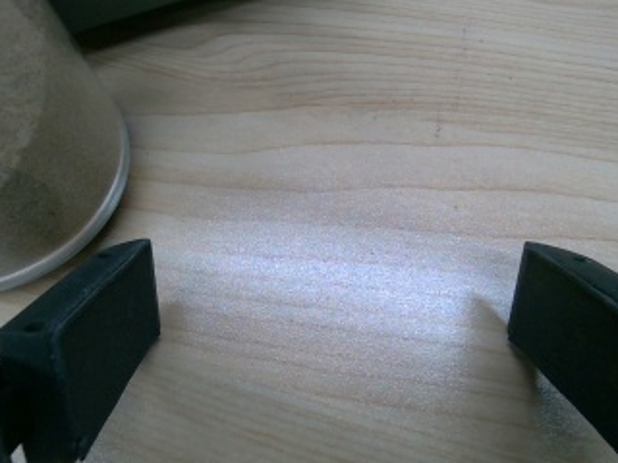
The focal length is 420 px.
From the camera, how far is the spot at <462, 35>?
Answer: 0.179m from the camera.
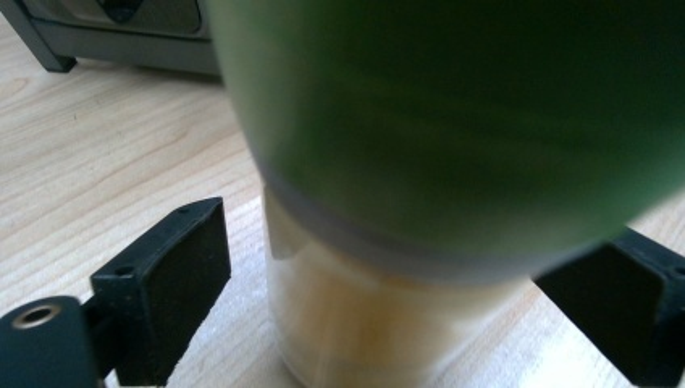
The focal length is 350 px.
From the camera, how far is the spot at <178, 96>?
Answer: 0.224m from the camera.
